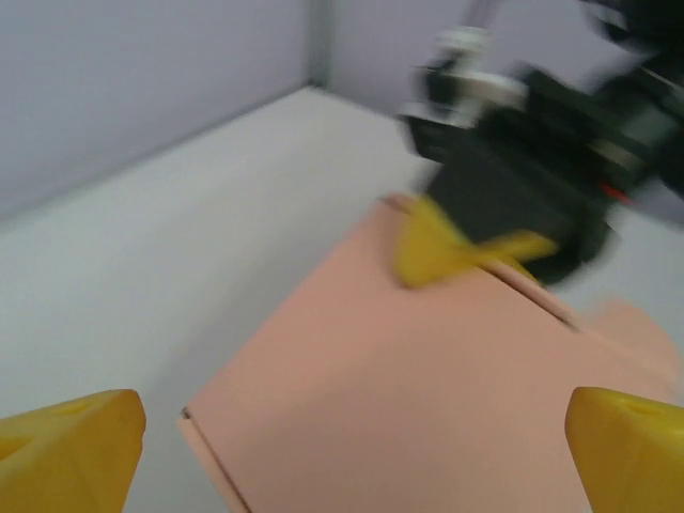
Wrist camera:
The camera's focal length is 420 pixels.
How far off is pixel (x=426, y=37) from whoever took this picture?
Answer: 63 centimetres
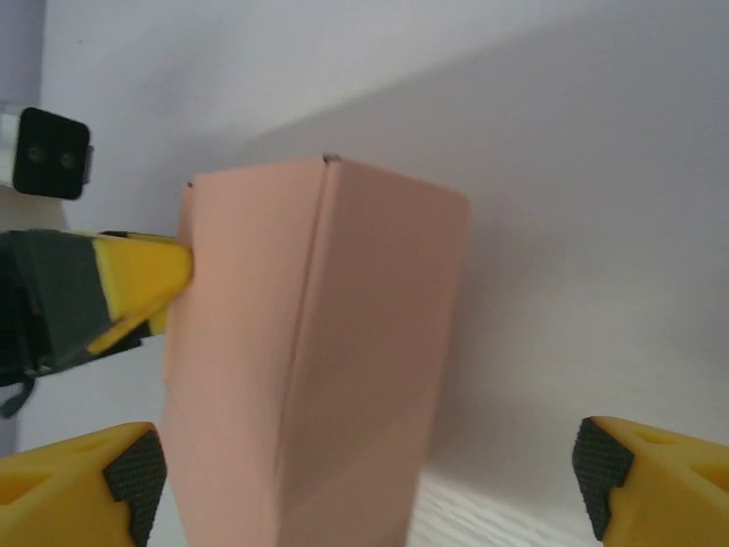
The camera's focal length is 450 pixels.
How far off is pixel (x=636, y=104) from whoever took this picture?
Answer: 12 centimetres
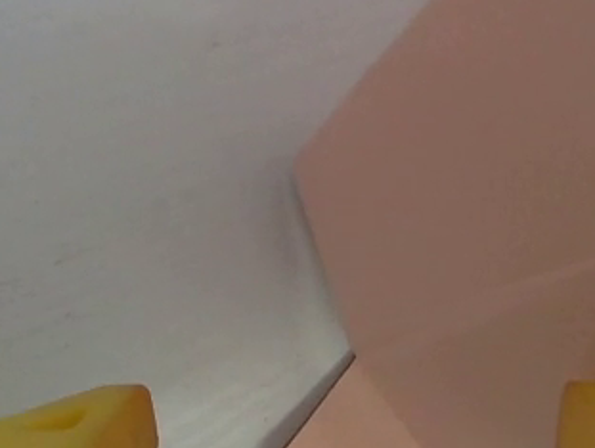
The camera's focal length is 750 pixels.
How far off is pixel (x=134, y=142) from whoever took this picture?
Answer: 15 centimetres
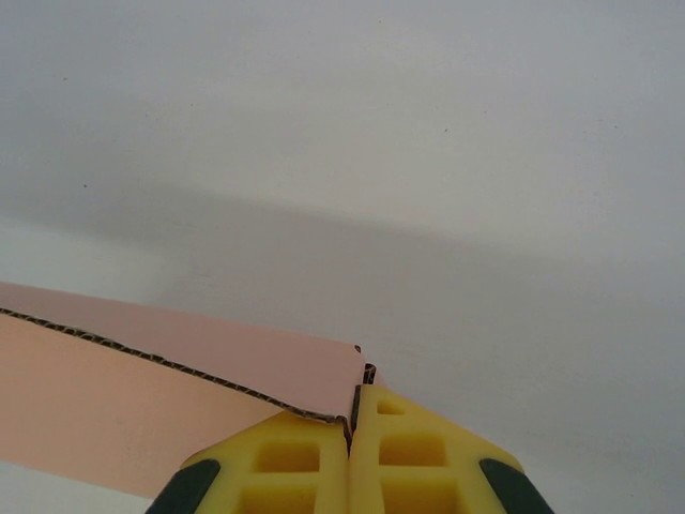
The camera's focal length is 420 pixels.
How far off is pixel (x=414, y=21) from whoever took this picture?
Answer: 30 centimetres
